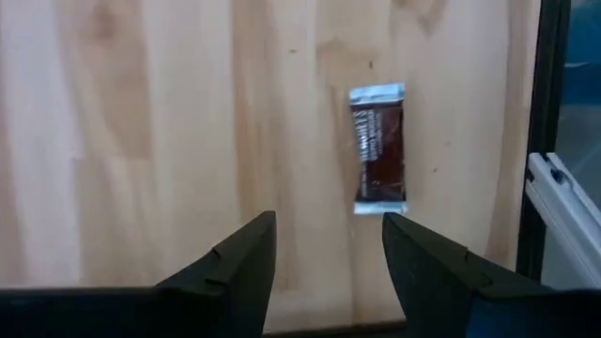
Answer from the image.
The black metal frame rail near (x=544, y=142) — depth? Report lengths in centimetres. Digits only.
19.5
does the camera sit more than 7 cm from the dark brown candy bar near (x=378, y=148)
Yes.
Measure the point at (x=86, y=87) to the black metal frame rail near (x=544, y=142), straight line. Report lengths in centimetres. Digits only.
27.3
